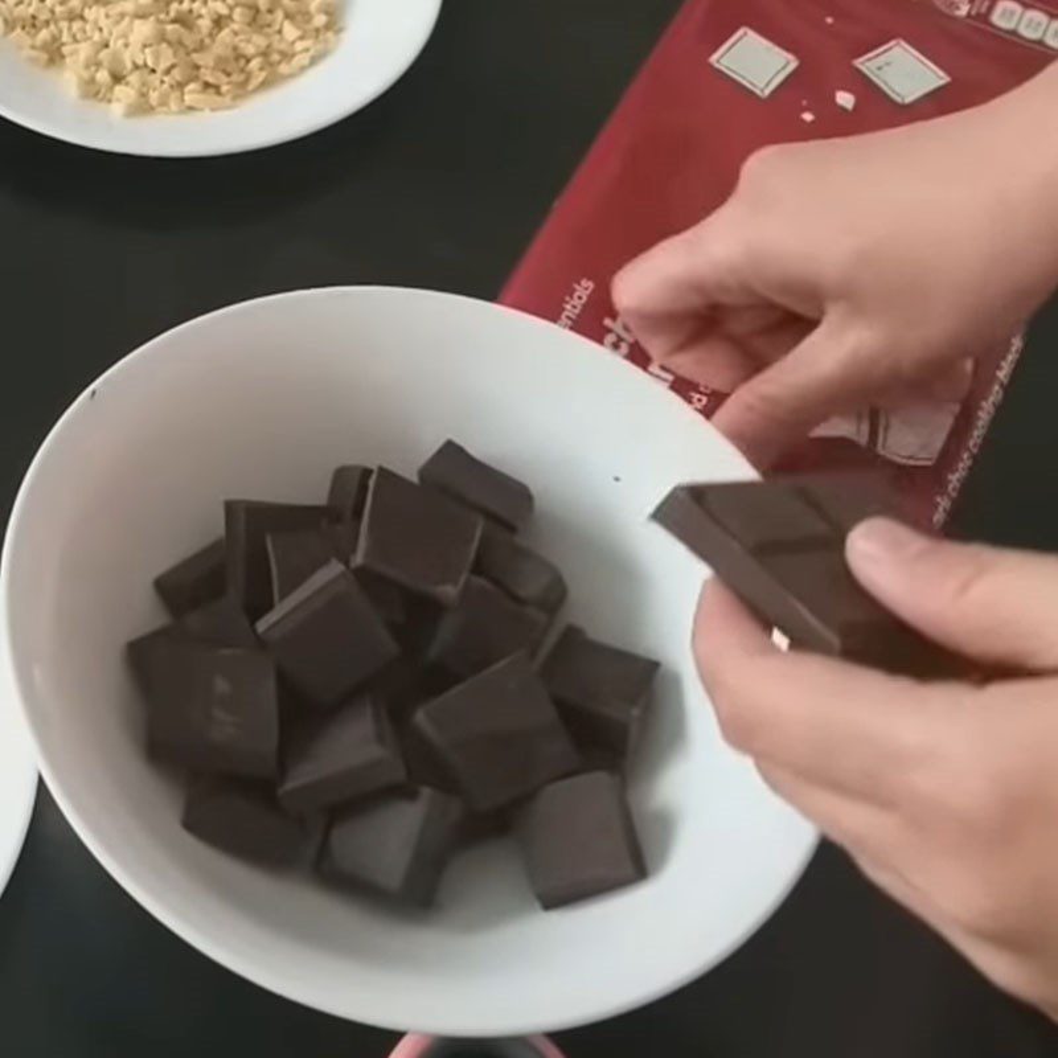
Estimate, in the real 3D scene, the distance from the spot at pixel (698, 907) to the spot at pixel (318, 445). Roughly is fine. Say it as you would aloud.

five inches

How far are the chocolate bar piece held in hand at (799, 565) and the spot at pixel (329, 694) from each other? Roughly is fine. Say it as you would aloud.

four inches

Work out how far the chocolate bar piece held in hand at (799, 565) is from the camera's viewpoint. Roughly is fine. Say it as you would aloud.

twenty inches

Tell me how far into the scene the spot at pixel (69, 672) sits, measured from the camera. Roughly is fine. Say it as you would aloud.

twenty-one inches

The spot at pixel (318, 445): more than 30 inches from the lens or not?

no

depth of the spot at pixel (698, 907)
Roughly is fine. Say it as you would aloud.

twenty-one inches

